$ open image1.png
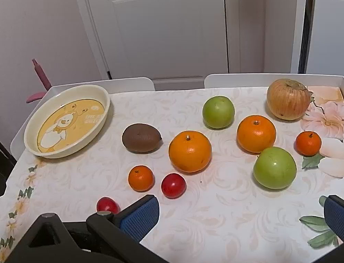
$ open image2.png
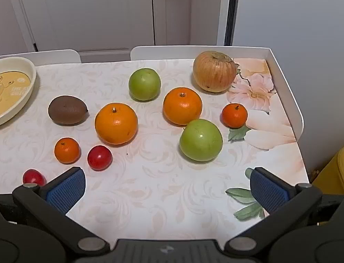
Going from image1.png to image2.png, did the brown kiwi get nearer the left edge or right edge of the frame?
left edge
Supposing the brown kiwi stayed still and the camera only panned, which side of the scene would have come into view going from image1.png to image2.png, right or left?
right
